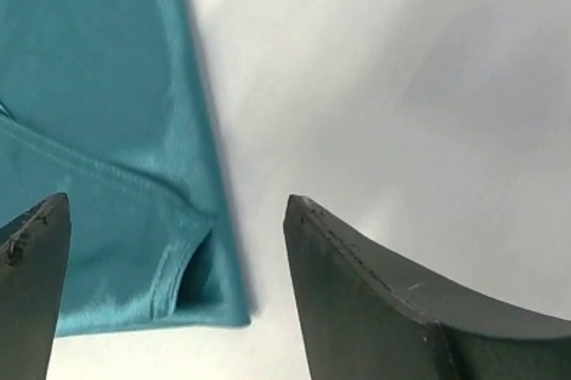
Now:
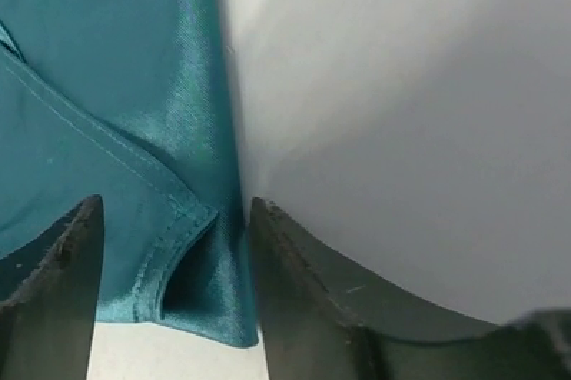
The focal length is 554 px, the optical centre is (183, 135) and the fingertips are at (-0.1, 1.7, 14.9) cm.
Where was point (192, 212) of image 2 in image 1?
[195, 222]
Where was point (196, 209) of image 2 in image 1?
[198, 219]
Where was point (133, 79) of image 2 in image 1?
[131, 124]
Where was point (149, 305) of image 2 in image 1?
[165, 299]
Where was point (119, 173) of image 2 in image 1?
[124, 200]
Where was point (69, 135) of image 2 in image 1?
[70, 175]
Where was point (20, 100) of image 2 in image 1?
[14, 153]
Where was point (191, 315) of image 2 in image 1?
[194, 308]
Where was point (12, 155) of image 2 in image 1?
[6, 202]
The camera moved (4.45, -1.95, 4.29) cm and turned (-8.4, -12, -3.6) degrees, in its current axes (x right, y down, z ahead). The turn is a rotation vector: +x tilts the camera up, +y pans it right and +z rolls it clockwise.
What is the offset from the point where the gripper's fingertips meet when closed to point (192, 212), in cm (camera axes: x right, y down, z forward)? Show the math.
In image 1: (195, 222)
Lens distortion: small
Corrected for the turn = (195, 222) rotated by (8.4, 12, 3.6) degrees = (310, 145)
Parallax in x = 310 - 192 = 118 px
Pixels from centre = 310 - 183 = 127 px
Depth = (focal length * move right - pixels from centre * move ahead) / parallax = (554 * 4.45 - 127 * 4.29) / 118 = (2465.3 - 544.83) / 118 = 1920.47 / 118 = 16.3 cm
Right of the camera = (x - centre x) * depth / focal length = (192 - 183) * 16.3 / 554 = 0.3 cm
Down from the camera = (y - centre y) * depth / focal length = (212 - 135) * 16.3 / 554 = 2.3 cm
Offset = (right, down, depth) - fingertips = (0.3, 2.3, 16.3) - (-0.1, 1.7, 14.9) = (0.4, 0.6, 1.4) cm
Between the fingers? maybe
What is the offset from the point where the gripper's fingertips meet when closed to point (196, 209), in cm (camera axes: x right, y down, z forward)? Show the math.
In image 1: (198, 219)
Lens distortion: small
Corrected for the turn = (198, 219) rotated by (8.4, 12, 3.6) degrees = (313, 143)
Parallax in x = 313 - 196 = 117 px
Pixels from centre = 313 - 183 = 130 px
Depth = (focal length * move right - pixels from centre * move ahead) / parallax = (554 * 4.45 - 130 * 4.29) / 117 = (2465.3 - 557.7) / 117 = 1907.6 / 117 = 16.3 cm
Right of the camera = (x - centre x) * depth / focal length = (196 - 183) * 16.3 / 554 = 0.4 cm
Down from the camera = (y - centre y) * depth / focal length = (209 - 135) * 16.3 / 554 = 2.2 cm
Offset = (right, down, depth) - fingertips = (0.4, 2.2, 16.3) - (-0.1, 1.7, 14.9) = (0.5, 0.5, 1.4) cm
Between the fingers? maybe
